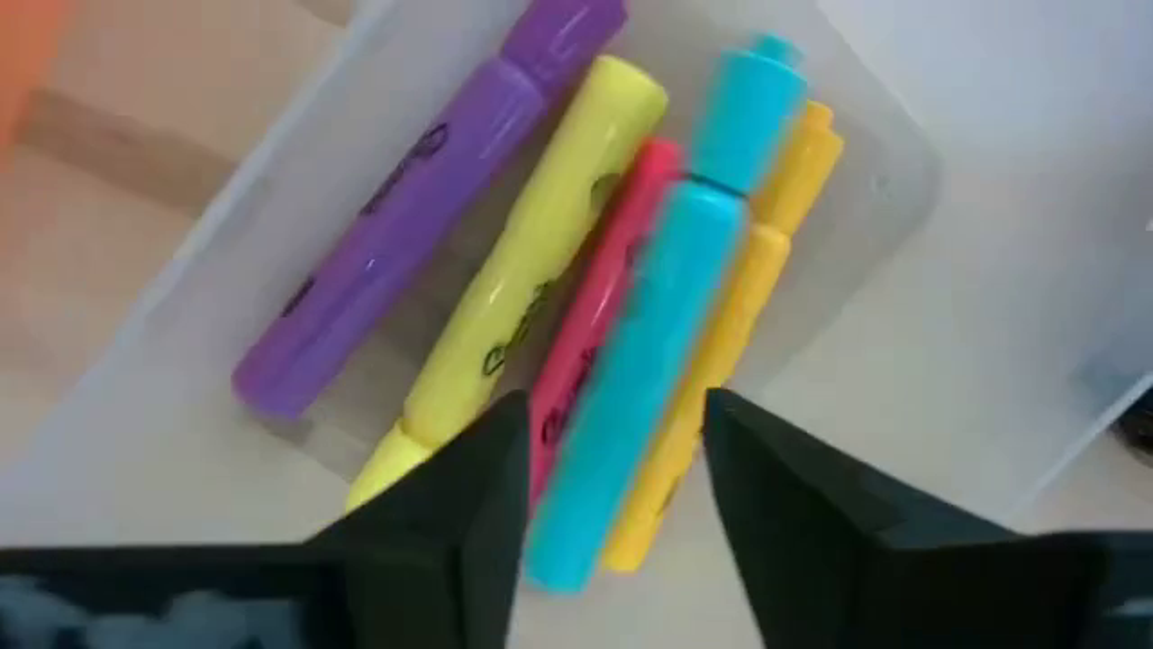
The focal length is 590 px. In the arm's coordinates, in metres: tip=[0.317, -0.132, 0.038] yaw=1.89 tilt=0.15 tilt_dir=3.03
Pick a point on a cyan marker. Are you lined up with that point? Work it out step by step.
Cyan marker: pixel (667, 287)
Going straight down, the gripper lands at: (617, 392)
Offset right in the picture ~ 0.010 m
Offset up in the picture ~ 0.023 m
Picture right, in the arm's axes = (cos(yaw), sin(yaw)) = (cos(1.89), sin(1.89)) = (-0.314, 0.949)
Picture up, in the arm's axes = (-sin(yaw), cos(yaw)) = (-0.949, -0.314)
Move = offset right * picture right + offset up * picture up = 0.010 * (-0.314, 0.949) + 0.023 * (-0.949, -0.314) = (-0.025, 0.002) m
Target = tip + move = (0.317, -0.132) + (-0.025, 0.002) = (0.292, -0.130) m
Distance to move = sqrt((-0.025)**2 + 0.002**2) = 0.025 m
Lined up (within 0.02 m)? 0.025 >= 0.02, so no
